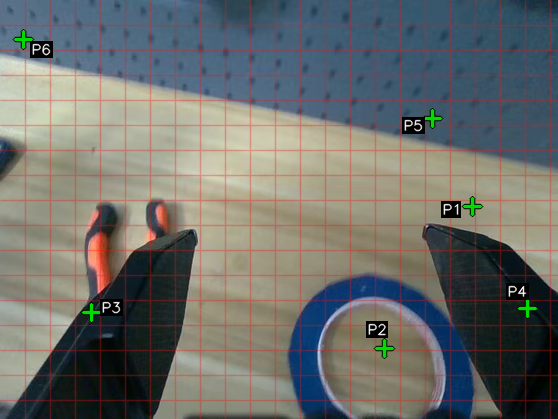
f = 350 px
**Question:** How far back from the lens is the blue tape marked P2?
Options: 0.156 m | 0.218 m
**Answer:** 0.218 m

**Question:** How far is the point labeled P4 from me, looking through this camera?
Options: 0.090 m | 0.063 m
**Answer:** 0.063 m

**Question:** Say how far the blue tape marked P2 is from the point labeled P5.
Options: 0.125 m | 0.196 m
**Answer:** 0.196 m

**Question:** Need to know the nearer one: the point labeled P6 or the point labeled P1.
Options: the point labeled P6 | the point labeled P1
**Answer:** the point labeled P1

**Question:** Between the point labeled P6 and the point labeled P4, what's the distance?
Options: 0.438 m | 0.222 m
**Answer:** 0.438 m

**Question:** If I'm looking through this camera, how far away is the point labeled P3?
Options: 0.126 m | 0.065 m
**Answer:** 0.065 m

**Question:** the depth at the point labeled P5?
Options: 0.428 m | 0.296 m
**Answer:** 0.296 m

